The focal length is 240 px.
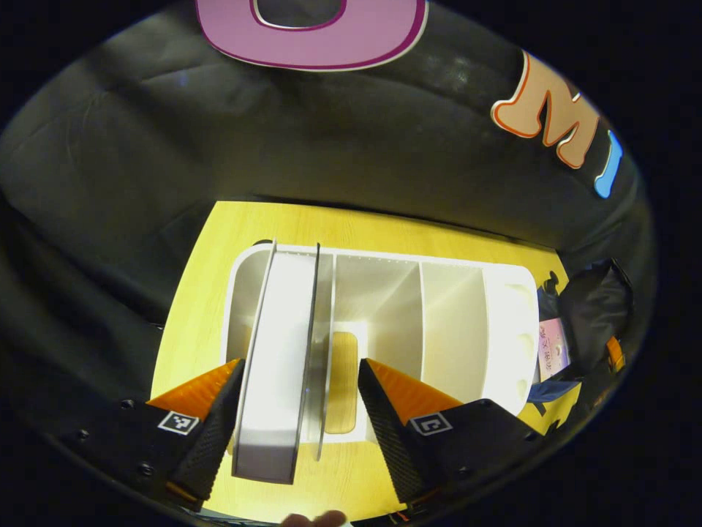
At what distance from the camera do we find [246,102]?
0.19 metres

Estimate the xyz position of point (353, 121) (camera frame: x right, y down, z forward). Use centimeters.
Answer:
(1.3, -19.7, 23.9)

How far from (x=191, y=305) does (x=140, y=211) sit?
211mm

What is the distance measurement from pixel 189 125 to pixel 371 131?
240 mm

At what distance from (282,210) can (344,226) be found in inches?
4.95

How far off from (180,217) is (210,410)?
41.8 centimetres

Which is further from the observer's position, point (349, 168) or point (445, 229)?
point (445, 229)

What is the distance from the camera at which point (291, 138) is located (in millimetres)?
260

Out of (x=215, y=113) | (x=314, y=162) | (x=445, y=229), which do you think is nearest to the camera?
(x=215, y=113)

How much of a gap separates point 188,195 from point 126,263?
19.7 centimetres

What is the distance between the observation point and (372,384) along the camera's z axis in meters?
0.12

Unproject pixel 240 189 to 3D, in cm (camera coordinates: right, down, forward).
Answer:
(-18.0, -14.3, 34.3)

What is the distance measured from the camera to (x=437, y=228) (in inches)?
19.22

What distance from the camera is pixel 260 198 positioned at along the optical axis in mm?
371

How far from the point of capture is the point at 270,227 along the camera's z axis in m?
0.40

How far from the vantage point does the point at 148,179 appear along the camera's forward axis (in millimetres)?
246

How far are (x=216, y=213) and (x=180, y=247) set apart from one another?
0.11 meters

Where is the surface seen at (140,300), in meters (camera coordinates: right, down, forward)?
(-0.453, 0.093, 0.350)

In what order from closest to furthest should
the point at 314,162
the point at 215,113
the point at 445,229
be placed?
the point at 215,113, the point at 314,162, the point at 445,229

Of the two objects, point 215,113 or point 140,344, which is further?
point 140,344

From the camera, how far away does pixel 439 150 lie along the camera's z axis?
0.28 m

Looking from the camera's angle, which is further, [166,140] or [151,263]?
[151,263]

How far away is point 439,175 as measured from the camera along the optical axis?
32.2 centimetres
